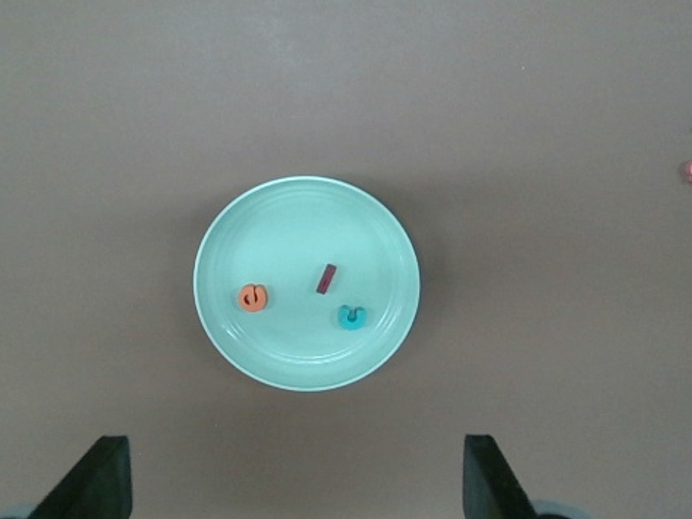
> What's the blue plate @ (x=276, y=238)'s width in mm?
About 196 millimeters
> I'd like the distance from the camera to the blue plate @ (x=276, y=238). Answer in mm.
About 507 millimeters
